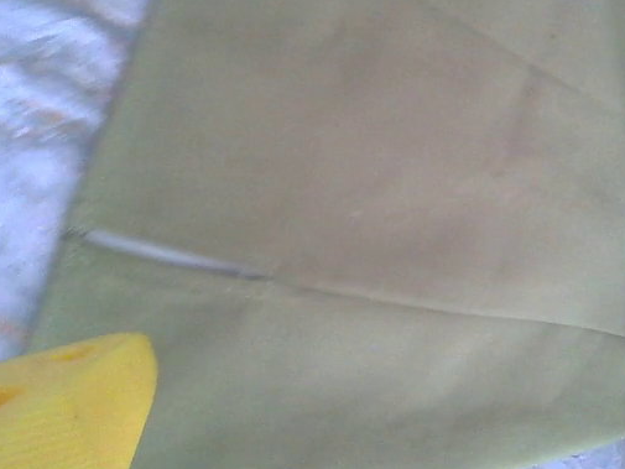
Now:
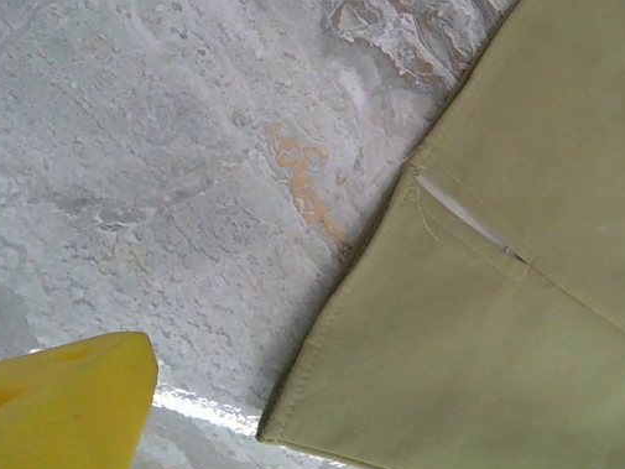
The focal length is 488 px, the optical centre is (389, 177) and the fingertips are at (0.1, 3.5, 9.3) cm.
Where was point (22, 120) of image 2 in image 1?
out of view
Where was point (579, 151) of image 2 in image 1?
[297, 142]
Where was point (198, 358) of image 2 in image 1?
out of view
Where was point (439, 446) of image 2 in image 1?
out of view
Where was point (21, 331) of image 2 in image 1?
out of view
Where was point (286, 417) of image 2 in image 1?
out of view
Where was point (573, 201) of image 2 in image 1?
[307, 196]
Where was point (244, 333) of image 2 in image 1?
out of view
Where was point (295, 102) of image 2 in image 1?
out of view
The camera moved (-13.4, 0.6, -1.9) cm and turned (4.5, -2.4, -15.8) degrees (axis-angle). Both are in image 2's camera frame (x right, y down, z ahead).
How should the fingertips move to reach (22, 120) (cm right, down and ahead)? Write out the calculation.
In image 1: out of view, so can't triangulate
Depth by eye: about 15.7 cm
Right of the camera: about -12.0 cm
Down from the camera: about -1.9 cm
Offset = (right, down, depth) - fingertips = (-12.0, -1.9, 15.7) - (0.1, 3.5, 9.3) = (-12.1, -5.4, 6.4) cm
Between the fingers? no
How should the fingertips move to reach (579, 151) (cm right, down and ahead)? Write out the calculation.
In image 1: (297, 142)
Lens distortion: small
With the camera's turn undone = (297, 142) rotated by (-4.5, 2.4, 15.8) degrees = (326, 159)
Parallax in x = 326 - 579 = -253 px
Pixels from centre = 326 - 389 = -63 px
Depth = (focal length * move right - pixels from centre * move ahead) / parallax = (488 * (-13.4) - (-63) * (-1.9)) / (-253) = (-6539.2 - 119.7) / (-253) = -6658.9 / (-253) = 26.3 cm
Right of the camera = (x - centre x) * depth / focal length = (579 - 389) * 26.3 / 488 = 10.2 cm
Down from the camera = (y - centre y) * depth / focal length = (151 - 177) * 26.3 / 488 = -1.4 cm
Offset = (right, down, depth) - fingertips = (10.2, -1.4, 26.3) - (0.1, 3.5, 9.3) = (10.1, -4.9, 17.0) cm
Between the fingers? no
